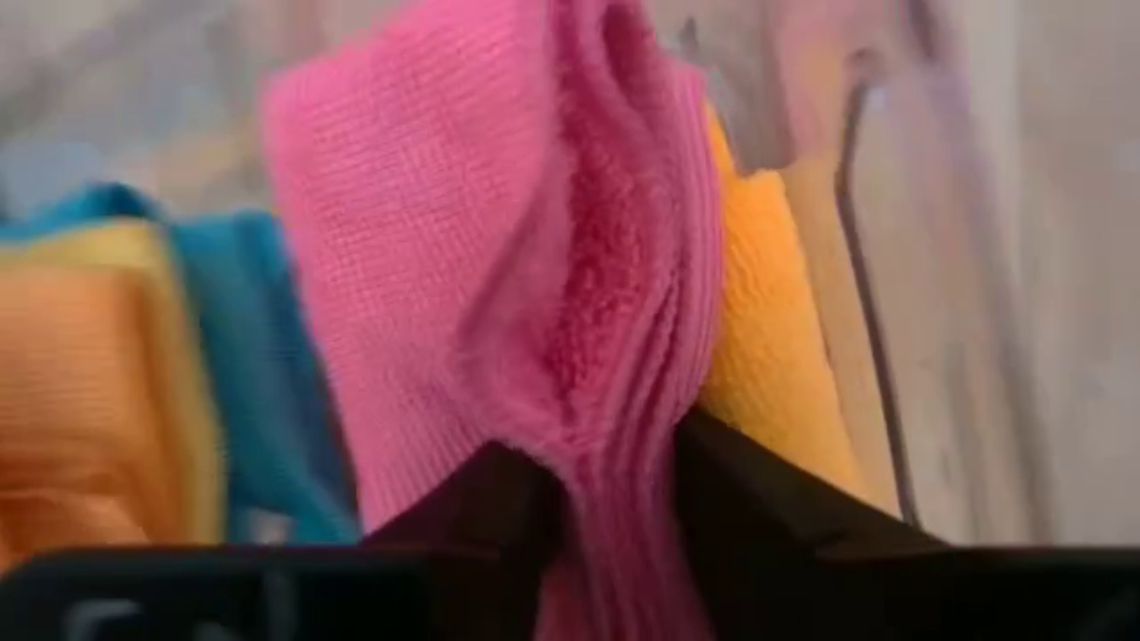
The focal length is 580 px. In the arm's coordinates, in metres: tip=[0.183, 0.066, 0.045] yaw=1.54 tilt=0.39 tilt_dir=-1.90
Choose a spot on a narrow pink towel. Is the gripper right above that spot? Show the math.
Narrow pink towel: at (492, 168)
Where the gripper would land: (623, 423)
Gap right in the image: about -0.016 m
Gap up in the image: about 0.046 m
Image right, in the arm's axes = (cos(yaw), sin(yaw)) = (cos(1.54), sin(1.54)) = (0.031, 1.000)
Image up, in the arm's axes = (-sin(yaw), cos(yaw)) = (-1.000, 0.031)
Move = gap right * image right + gap up * image up = -0.016 * (0.031, 1.000) + 0.046 * (-1.000, 0.031) = (-0.046, -0.015) m
Goal = tip + move = (0.183, 0.066) + (-0.046, -0.015) = (0.137, 0.051) m
Distance to move = sqrt((-0.046)^2 + (-0.015)^2) = 0.048 m
Lined up (within 0.02 m)? 0.048 >= 0.02, so no
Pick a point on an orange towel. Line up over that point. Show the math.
Orange towel: at (770, 394)
Where the gripper would land: (623, 423)
Gap right in the image: about 0.026 m
Gap up in the image: about 0.010 m
Image right, in the arm's axes = (cos(yaw), sin(yaw)) = (cos(1.54), sin(1.54)) = (0.031, 1.000)
Image up, in the arm's axes = (-sin(yaw), cos(yaw)) = (-1.000, 0.031)
Move = gap right * image right + gap up * image up = 0.026 * (0.031, 1.000) + 0.010 * (-1.000, 0.031) = (-0.009, 0.026) m
Goal = tip + move = (0.183, 0.066) + (-0.009, 0.026) = (0.174, 0.092) m
Distance to move = sqrt((-0.009)^2 + 0.026^2) = 0.028 m
Already lined up (within 0.02 m)? 0.028 >= 0.02, so no
